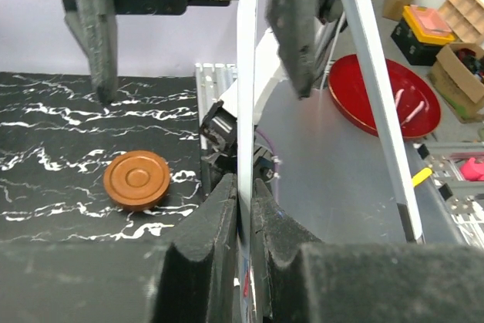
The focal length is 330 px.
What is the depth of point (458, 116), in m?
2.146
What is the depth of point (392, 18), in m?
2.907
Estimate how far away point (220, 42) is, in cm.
78.7
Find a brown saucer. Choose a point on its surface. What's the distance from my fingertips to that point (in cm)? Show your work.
Where the fingertips would meet: pixel (242, 181), depth ≈ 14.9 cm
Brown saucer: pixel (137, 173), depth ≈ 58.1 cm
Ahead = object depth - fingertip depth = 58.1 - 14.9 = 43.2 cm
Right of the fingertips ≈ -19.1 cm
Down from the fingertips ≈ 3.8 cm
Total distance = sqrt(ahead^2 + right^2 + down^2) = sqrt(43.2^2 + (-19.1)^2 + 3.8^2) = 47.4 cm
